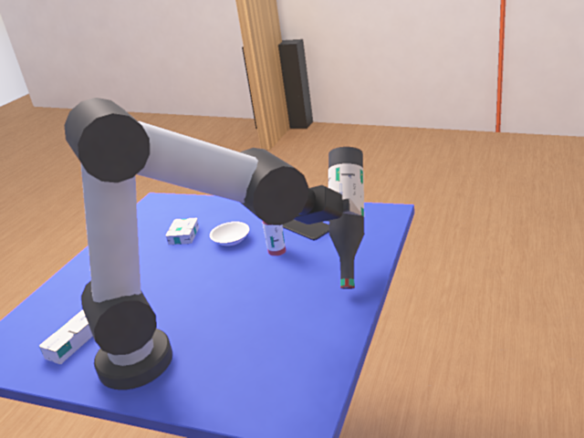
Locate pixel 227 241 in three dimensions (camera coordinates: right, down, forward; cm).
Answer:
(-16.4, 5.7, 146.9)

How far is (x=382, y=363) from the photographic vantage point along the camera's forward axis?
2.058 m

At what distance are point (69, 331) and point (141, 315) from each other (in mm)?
256

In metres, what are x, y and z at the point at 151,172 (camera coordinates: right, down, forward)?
(-0.227, -0.075, 0.937)

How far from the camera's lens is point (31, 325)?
126.9cm

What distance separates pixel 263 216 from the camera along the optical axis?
3.265 feet

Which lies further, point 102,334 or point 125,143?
point 102,334

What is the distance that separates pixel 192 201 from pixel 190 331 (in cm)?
61.4

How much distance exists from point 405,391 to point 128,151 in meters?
1.395

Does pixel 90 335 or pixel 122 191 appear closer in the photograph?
pixel 122 191

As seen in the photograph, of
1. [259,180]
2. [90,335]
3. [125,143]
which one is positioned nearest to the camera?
[125,143]

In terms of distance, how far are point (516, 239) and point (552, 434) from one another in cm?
110.1

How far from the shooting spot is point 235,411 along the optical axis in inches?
38.29

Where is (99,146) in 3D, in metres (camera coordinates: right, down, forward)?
(-0.289, -0.109, 0.867)

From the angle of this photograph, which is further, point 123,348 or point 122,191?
point 123,348

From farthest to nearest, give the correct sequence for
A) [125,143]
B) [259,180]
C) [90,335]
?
[90,335] → [259,180] → [125,143]

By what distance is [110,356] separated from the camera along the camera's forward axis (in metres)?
1.060

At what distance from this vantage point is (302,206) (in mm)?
1028

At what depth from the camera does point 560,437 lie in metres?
1.697

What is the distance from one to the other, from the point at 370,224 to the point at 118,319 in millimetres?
700

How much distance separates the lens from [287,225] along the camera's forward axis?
1.489 m

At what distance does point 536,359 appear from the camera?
1976 millimetres

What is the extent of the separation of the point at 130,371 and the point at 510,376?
4.512ft
